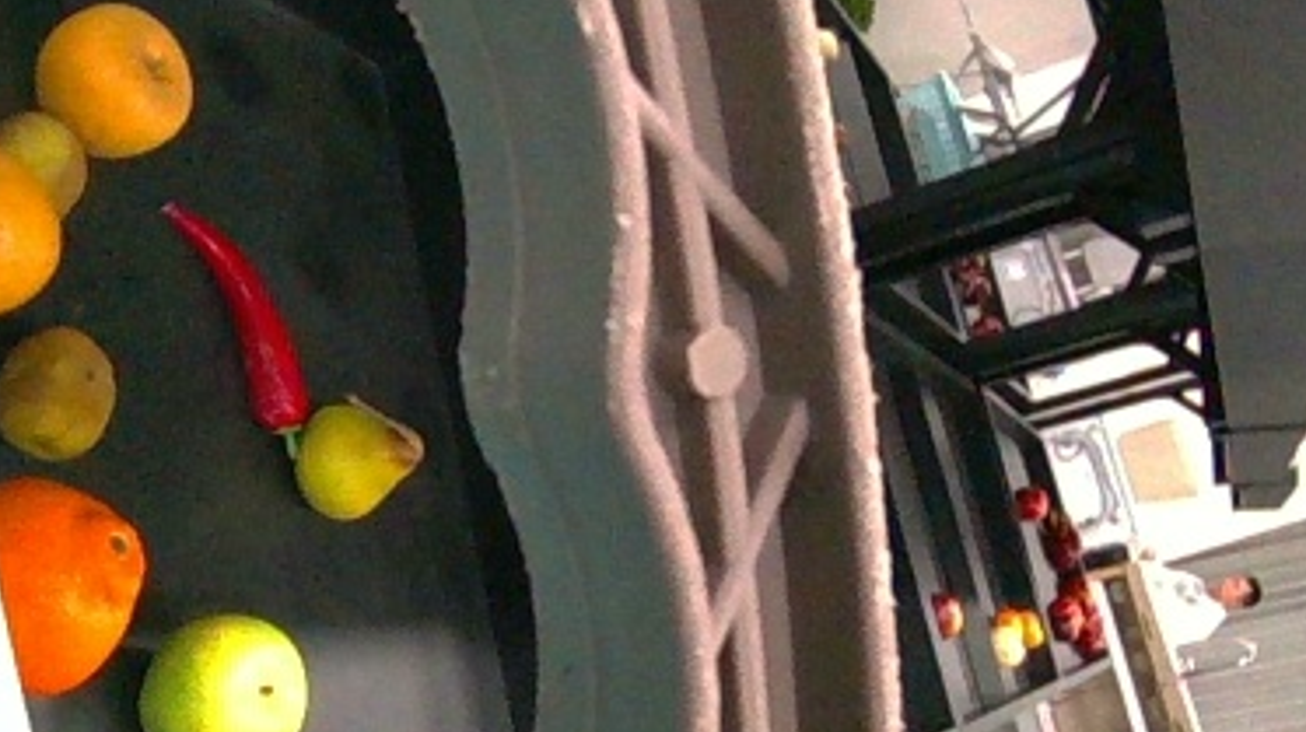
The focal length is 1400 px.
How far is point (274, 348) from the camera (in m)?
0.85
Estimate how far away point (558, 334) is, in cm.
6.7
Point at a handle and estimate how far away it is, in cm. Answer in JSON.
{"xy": [656, 453], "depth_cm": 6.6}
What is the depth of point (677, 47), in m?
0.07
